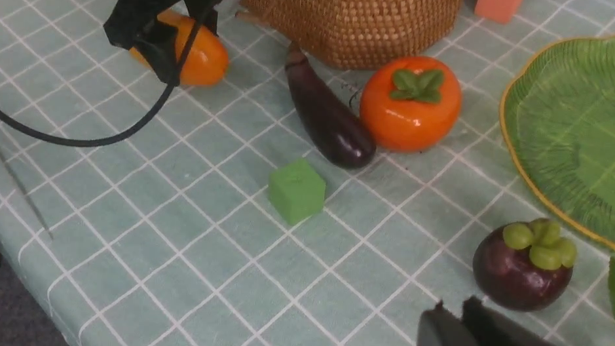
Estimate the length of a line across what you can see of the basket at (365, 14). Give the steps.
Real size ≈ 20.5 cm
Edges: (255, 16), (456, 16)
Size in the image = 456 − 255 = 201 px
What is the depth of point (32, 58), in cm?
65.0
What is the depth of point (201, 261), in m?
0.487
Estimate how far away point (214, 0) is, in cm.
49.5
